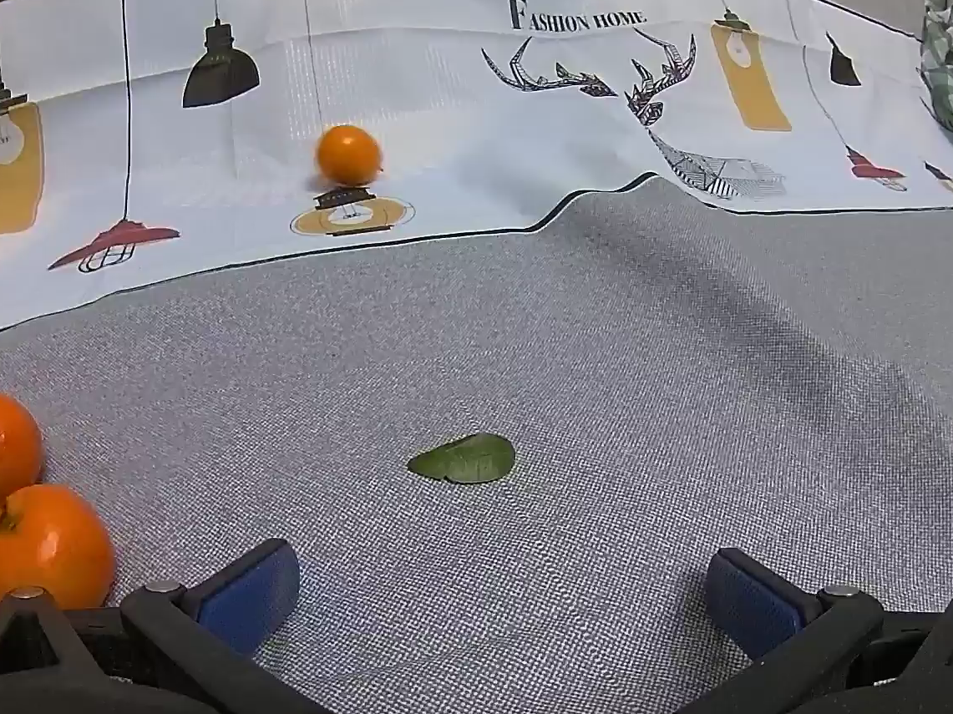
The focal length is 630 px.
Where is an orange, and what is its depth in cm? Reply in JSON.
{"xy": [43, 537], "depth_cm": 10.8}
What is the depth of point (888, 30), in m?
0.586
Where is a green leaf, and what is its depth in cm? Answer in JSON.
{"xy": [484, 458], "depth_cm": 16.7}
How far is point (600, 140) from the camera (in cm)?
33.5
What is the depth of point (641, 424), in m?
0.177
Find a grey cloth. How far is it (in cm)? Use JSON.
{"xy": [679, 375], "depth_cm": 19.5}
